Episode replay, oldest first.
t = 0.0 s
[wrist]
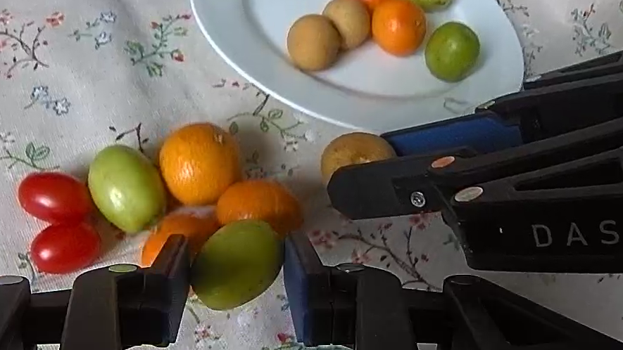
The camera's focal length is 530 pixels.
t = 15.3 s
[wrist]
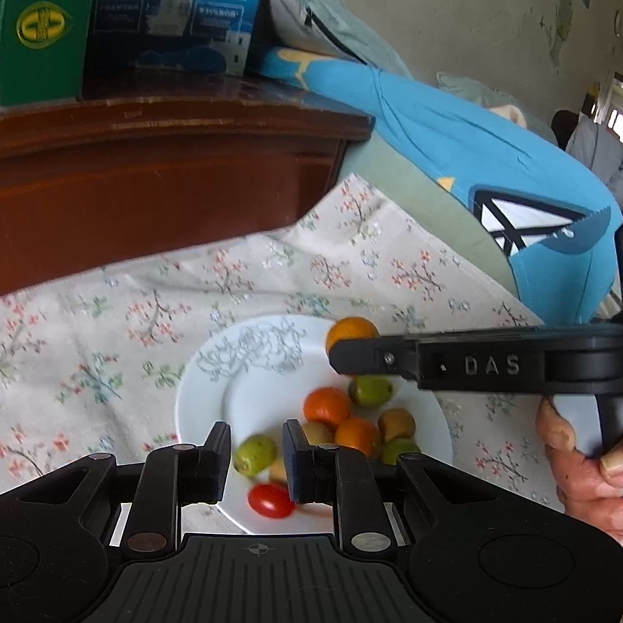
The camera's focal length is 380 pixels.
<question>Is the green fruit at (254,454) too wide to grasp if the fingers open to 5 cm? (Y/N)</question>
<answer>N</answer>
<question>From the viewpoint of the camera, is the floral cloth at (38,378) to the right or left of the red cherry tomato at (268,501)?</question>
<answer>left</answer>
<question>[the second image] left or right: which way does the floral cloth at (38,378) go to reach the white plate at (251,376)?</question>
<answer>right</answer>
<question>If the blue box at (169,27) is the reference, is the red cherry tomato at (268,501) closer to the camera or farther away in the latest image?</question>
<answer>closer</answer>
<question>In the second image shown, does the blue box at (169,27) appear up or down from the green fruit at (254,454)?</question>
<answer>up</answer>
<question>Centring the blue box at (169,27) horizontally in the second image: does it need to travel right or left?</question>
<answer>right</answer>
